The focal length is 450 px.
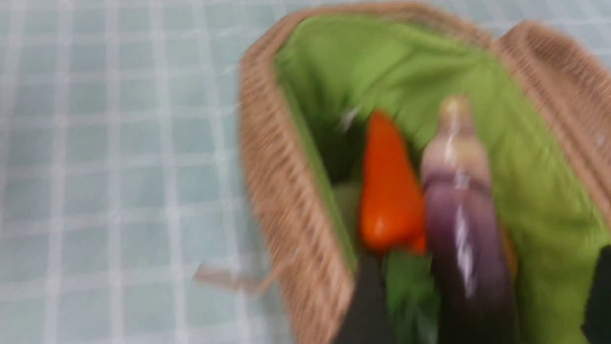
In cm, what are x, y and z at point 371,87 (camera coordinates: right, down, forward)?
(4.6, -5.8, 31.2)

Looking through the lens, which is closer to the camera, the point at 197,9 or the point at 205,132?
the point at 205,132

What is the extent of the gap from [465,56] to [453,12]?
258mm

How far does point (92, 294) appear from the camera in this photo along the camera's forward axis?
0.312 m

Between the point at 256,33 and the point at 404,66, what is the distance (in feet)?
0.739

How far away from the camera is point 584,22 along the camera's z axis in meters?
0.511

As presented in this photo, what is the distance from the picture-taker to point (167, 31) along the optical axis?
0.469 m

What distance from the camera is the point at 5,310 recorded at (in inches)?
11.86

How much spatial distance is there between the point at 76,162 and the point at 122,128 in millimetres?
48

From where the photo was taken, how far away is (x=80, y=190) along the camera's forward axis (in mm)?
358

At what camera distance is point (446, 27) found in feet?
1.044

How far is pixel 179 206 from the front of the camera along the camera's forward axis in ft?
1.159

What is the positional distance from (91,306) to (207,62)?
0.813ft

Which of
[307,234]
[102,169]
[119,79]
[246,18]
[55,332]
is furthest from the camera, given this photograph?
[246,18]

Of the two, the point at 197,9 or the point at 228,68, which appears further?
the point at 197,9

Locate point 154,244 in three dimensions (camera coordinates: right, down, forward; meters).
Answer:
(-0.112, 0.054, 0.335)

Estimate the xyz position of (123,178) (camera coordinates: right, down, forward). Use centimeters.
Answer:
(-14.7, 0.6, 36.6)

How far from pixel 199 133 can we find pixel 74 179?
105 millimetres

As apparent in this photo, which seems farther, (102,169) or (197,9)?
(197,9)

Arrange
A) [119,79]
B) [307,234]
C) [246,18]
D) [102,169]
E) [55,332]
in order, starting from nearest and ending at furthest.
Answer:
[307,234] < [55,332] < [102,169] < [119,79] < [246,18]

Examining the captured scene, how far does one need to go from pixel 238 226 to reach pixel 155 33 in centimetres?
24.3

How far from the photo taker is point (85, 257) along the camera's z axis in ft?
1.072

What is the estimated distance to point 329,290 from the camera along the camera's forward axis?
192mm
